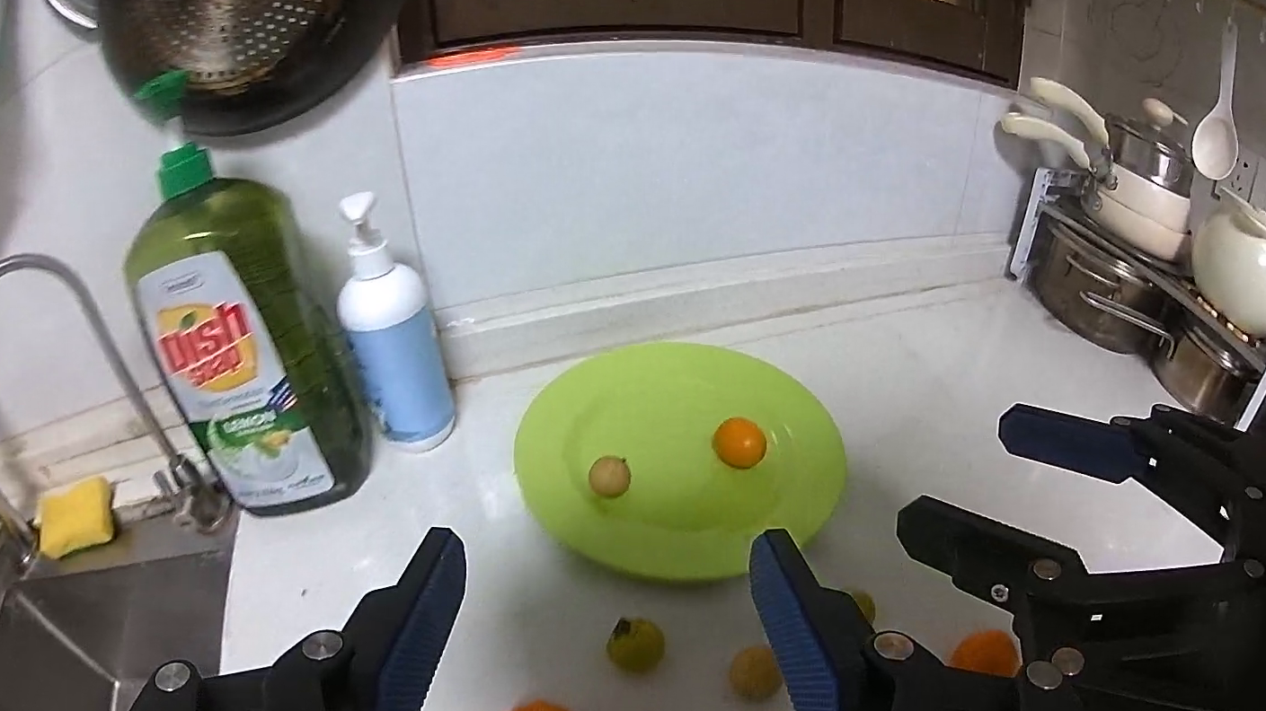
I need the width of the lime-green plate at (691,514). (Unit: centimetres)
21.7 centimetres
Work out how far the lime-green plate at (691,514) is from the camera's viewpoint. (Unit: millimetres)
331 millimetres
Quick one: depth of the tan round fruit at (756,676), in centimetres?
23.3 centimetres
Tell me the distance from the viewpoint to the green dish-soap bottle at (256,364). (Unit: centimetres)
26.4 centimetres
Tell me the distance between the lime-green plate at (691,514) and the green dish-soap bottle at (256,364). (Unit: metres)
0.272 metres
